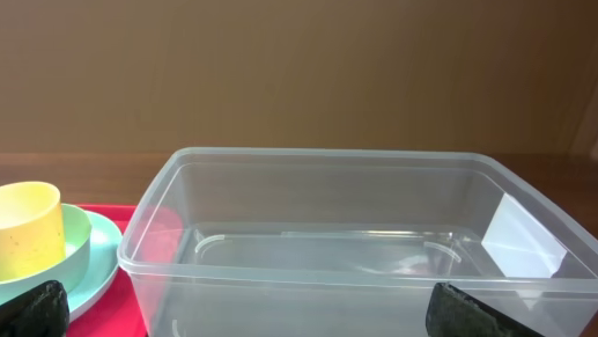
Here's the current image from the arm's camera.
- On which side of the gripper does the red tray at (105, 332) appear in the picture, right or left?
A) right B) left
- B
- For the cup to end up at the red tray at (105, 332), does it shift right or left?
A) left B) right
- B
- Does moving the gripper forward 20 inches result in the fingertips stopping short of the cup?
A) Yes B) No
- B
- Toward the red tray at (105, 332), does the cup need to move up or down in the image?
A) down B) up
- A
